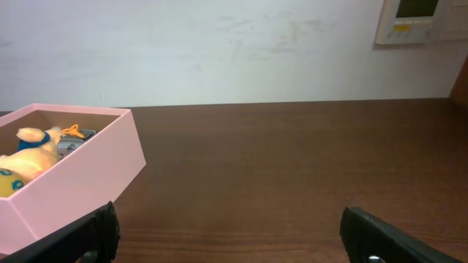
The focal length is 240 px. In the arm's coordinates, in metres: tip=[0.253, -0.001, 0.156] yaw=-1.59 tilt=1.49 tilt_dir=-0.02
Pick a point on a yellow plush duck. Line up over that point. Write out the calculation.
Yellow plush duck: at (34, 158)
Where the gripper would land: below the picture
Gap right in the picture ≈ -0.283 m
Gap up in the picture ≈ 0.202 m
Picture right, in the arm's axes = (cos(yaw), sin(yaw)) = (cos(-1.59), sin(-1.59)) = (-0.019, -1.000)
Picture up, in the arm's axes = (-sin(yaw), cos(yaw)) = (1.000, -0.019)
Move = gap right × picture right + gap up × picture up = -0.283 × (-0.019, -1.000) + 0.202 × (1.000, -0.019) = (0.207, 0.279) m
New position = tip + move = (0.253, -0.001) + (0.207, 0.279) = (0.460, 0.278) m
Length of the move = √(0.207² + 0.279²) = 0.347 m
Lined up already (within 0.02 m)? 0.347 ≥ 0.02, so no
